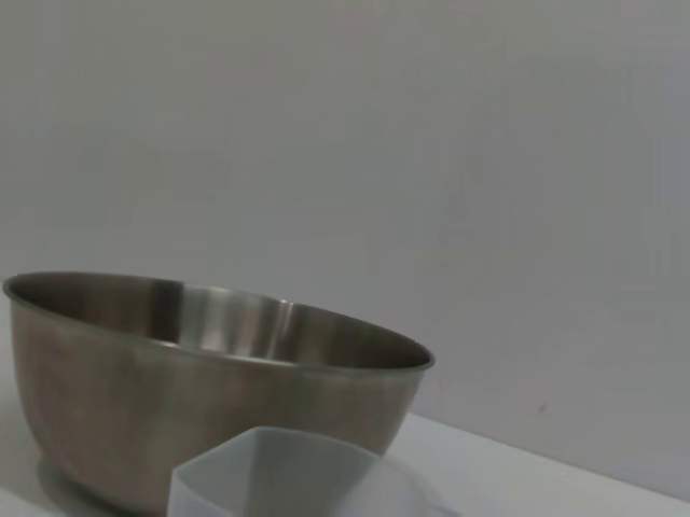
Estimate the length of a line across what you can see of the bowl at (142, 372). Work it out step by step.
Actual size: about 18.1 cm
Opposite edges: (17, 378), (398, 428)
Size in the image = sqrt((398 - 17)^2 + (428 - 378)^2) = 384 px
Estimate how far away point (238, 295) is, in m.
0.458
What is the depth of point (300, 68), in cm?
61.1
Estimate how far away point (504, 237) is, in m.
0.542
